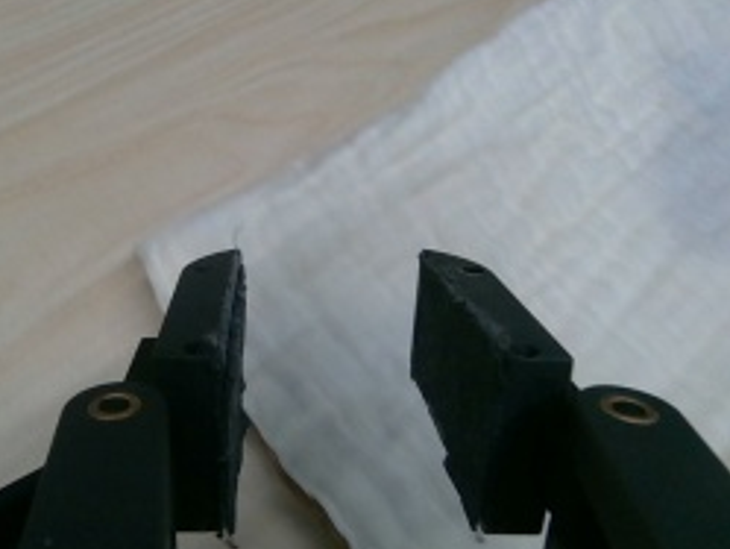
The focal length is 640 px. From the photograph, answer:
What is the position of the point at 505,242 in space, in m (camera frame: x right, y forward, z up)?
(0.038, 0.184, 0.009)

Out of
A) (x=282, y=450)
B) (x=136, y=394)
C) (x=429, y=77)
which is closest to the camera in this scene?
(x=136, y=394)

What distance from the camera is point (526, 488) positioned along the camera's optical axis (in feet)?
0.269

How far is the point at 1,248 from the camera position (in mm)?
163

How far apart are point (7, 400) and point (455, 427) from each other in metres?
0.111

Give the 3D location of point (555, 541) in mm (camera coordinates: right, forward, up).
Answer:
(21, 77, -30)

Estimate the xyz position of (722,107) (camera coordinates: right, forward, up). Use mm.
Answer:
(114, 222, 54)

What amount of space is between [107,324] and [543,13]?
0.188 meters

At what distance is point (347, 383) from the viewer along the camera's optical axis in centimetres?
15.7

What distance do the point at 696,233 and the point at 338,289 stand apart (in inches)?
4.07

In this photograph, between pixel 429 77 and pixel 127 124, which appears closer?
pixel 127 124

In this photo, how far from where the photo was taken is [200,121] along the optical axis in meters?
0.195

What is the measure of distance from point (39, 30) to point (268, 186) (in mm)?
108

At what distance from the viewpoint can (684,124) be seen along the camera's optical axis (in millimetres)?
216

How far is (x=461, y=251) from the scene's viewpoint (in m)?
0.181

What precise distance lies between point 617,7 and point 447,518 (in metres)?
0.196

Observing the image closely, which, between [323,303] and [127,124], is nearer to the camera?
[323,303]

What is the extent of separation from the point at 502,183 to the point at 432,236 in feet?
0.098

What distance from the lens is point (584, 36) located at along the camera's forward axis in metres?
0.234

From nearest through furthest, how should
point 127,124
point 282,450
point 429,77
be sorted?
point 282,450 < point 127,124 < point 429,77

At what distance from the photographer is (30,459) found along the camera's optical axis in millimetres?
137

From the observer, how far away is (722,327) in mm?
177
